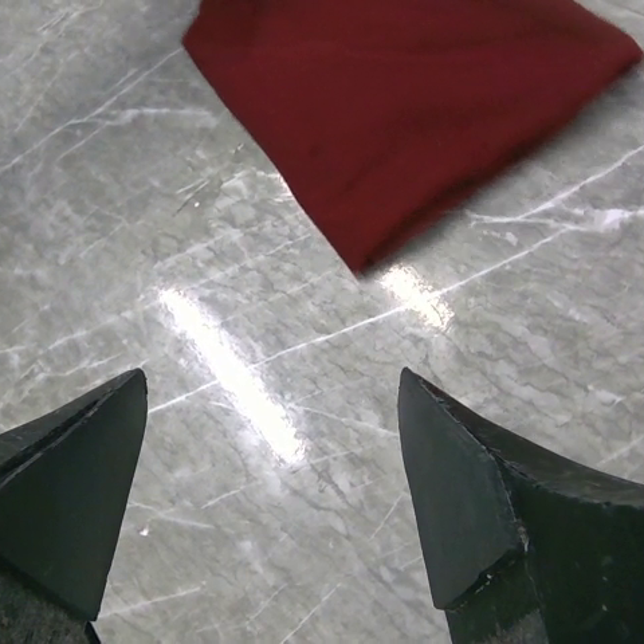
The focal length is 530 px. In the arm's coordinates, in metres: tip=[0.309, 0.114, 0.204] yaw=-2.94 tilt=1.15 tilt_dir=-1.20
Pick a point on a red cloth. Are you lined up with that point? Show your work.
Red cloth: at (387, 106)
Where the gripper would land, going straight down: (393, 421)
Error right in the picture ≈ 0.008 m
Error up in the picture ≈ 0.211 m
Picture right, in the arm's axes = (cos(yaw), sin(yaw)) = (cos(-2.94), sin(-2.94)) = (-0.980, -0.200)
Picture up, in the arm's axes = (-sin(yaw), cos(yaw)) = (0.200, -0.980)
Move = error right × picture right + error up × picture up = 0.008 × (-0.980, -0.200) + 0.211 × (0.200, -0.980) = (0.034, -0.208) m
Goal = tip + move = (0.309, 0.114) + (0.034, -0.208) = (0.343, -0.094) m
Length of the move = √(0.034² + (-0.208)²) = 0.211 m
Lined up (within 0.02 m)? 0.211 ≥ 0.02, so no
